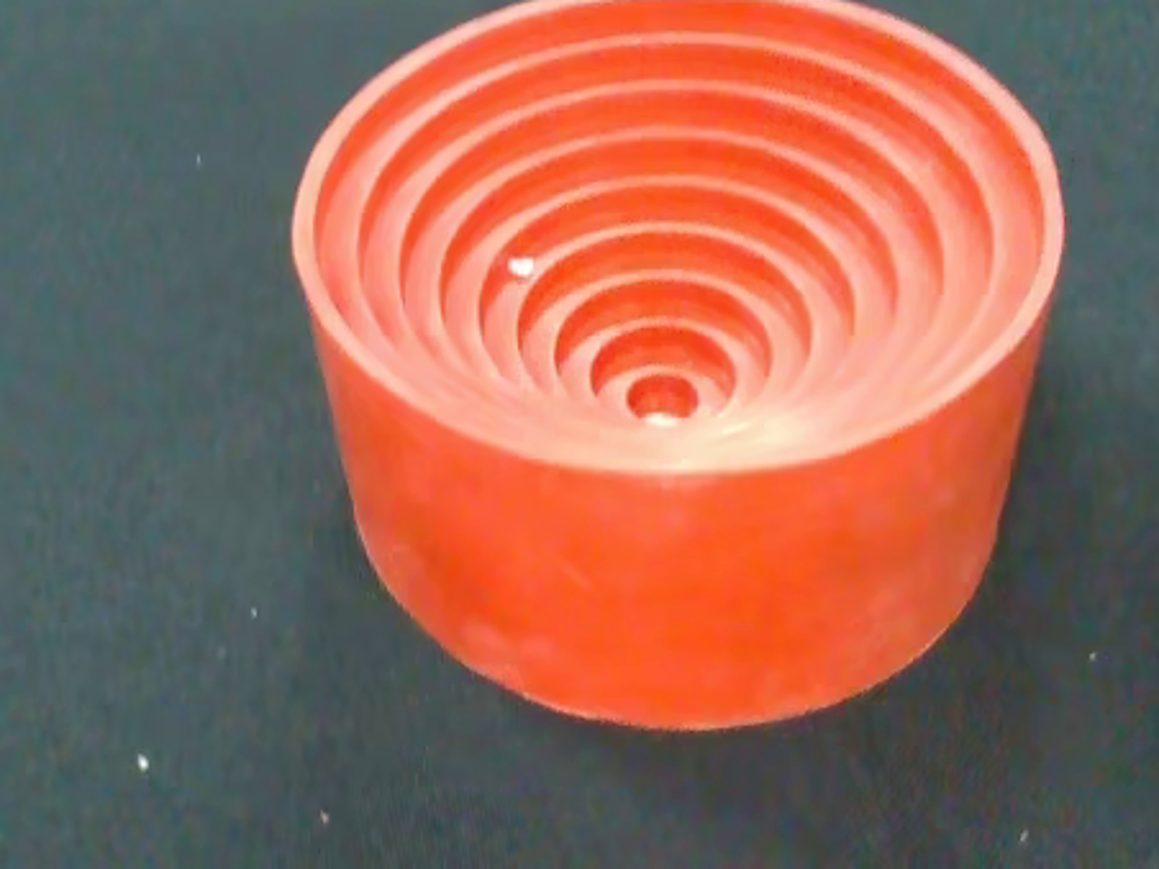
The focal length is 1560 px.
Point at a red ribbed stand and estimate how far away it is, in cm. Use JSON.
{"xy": [680, 265], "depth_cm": 23.0}
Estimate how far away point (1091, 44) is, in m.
0.29
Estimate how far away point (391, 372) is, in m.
0.18
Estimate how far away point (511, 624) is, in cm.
19.5
